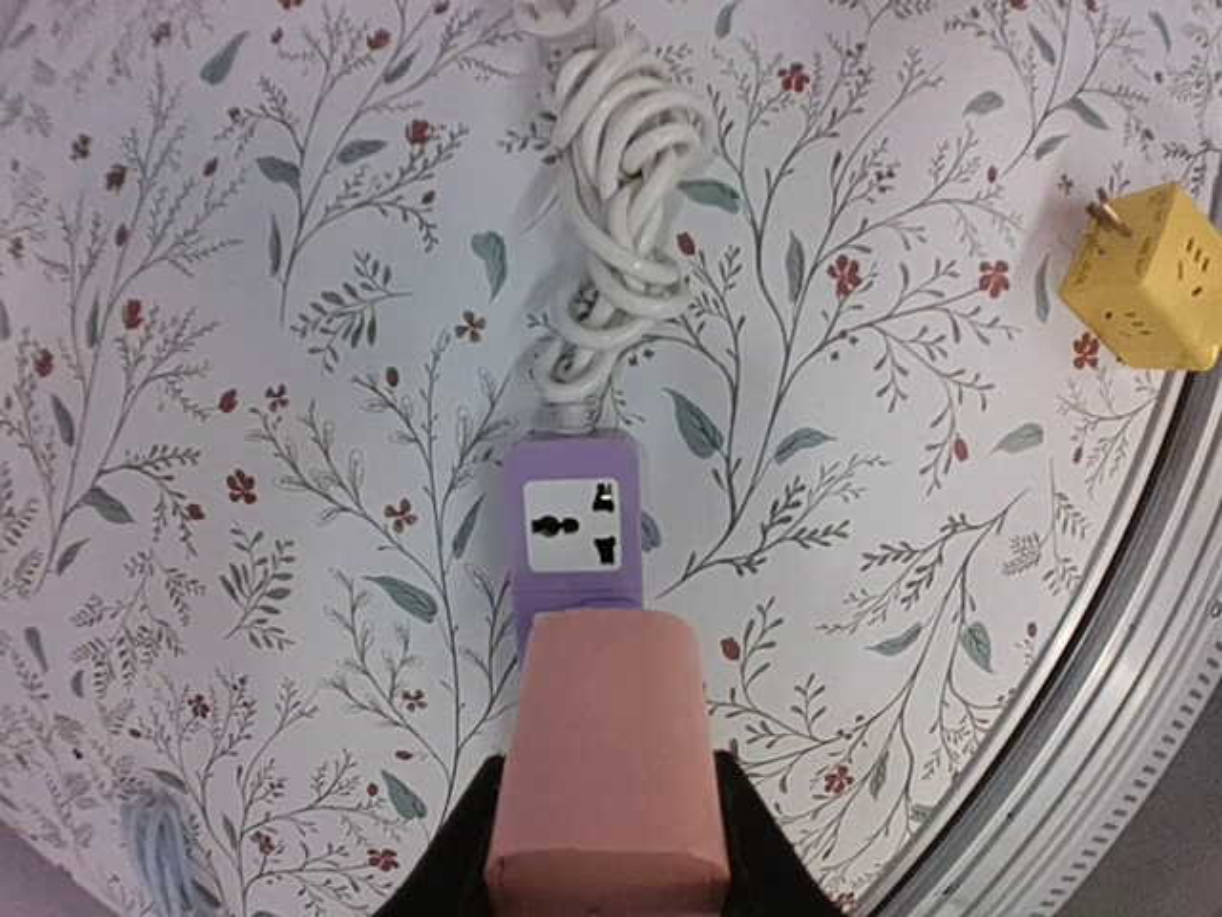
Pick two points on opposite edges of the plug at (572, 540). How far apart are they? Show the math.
Physical size ≈ 4.7 cm
Opposite edges: (511, 545), (640, 535)
Size in the image = √((640 − 511)² + (545 − 535)²) = 129 px
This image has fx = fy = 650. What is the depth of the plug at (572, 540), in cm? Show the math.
Depth = focal length × physical size ÷ size in the image = 650 × 4.7 ÷ 129 = 23.7 cm
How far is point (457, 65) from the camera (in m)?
0.240
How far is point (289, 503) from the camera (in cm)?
26.4
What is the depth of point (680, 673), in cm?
8.5
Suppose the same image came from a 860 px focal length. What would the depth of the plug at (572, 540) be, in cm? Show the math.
Depth = focal length × physical size ÷ size in the image = 860 × 4.7 ÷ 129 = 31.3 cm
